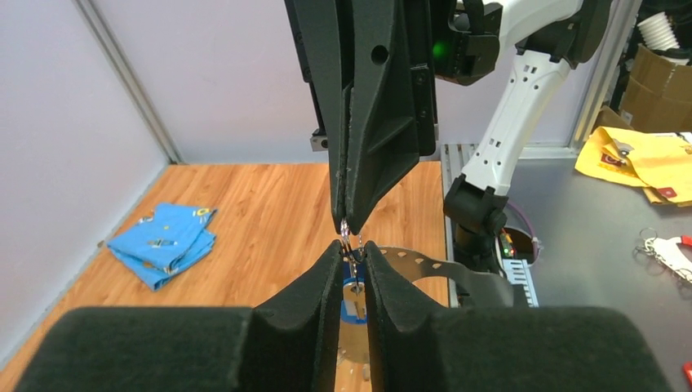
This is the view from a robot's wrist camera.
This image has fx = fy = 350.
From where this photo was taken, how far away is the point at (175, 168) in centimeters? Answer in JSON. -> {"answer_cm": 92.6}
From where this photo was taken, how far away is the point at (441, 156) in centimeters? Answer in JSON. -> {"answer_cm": 83.6}
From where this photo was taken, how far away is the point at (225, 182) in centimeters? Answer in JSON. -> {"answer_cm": 85.3}
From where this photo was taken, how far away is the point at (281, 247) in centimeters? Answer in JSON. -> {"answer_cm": 68.0}
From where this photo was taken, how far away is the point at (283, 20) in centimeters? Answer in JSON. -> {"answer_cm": 70.2}
